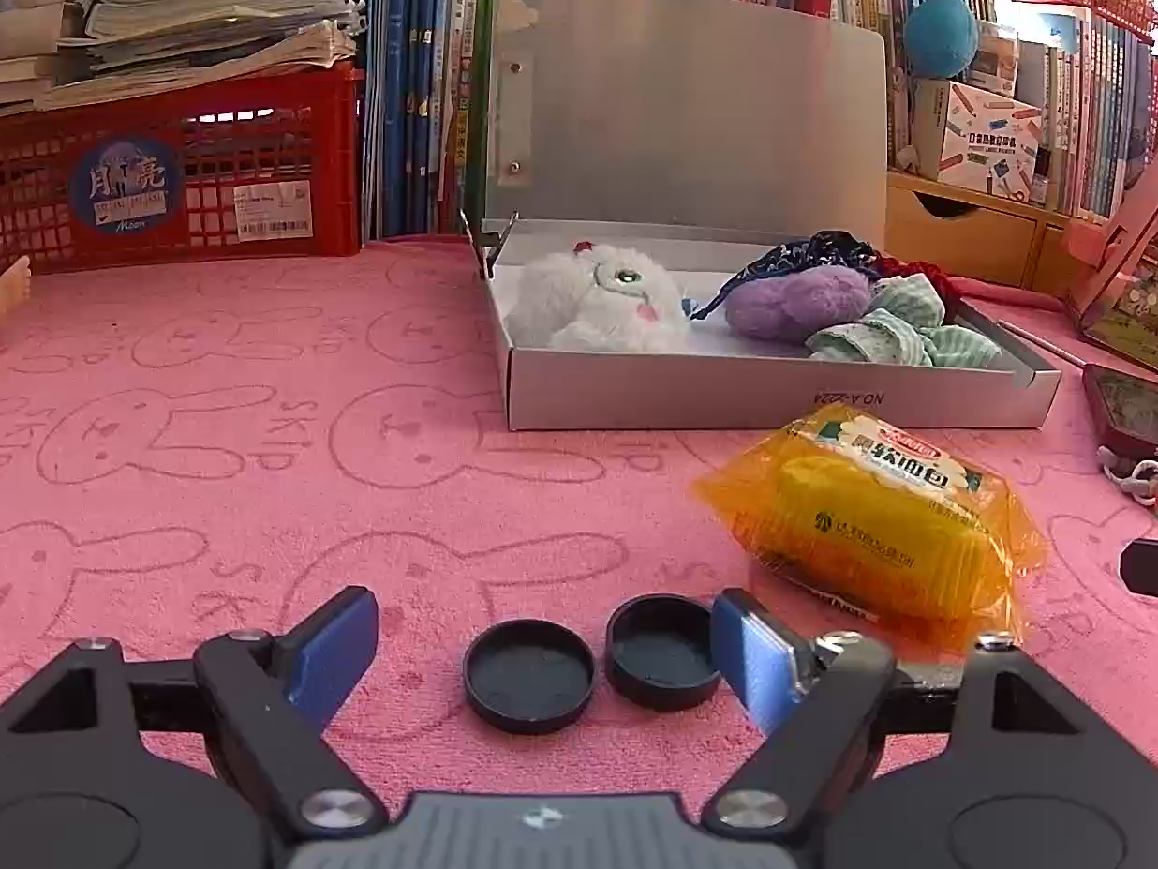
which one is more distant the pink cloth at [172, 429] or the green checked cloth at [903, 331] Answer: the green checked cloth
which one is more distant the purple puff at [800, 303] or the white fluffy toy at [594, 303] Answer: the purple puff
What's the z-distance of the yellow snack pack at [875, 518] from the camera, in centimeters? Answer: ~17.9 cm
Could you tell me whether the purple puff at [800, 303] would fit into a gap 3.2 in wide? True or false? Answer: true
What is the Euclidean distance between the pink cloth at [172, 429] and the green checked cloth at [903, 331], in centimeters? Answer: ~33.5 cm
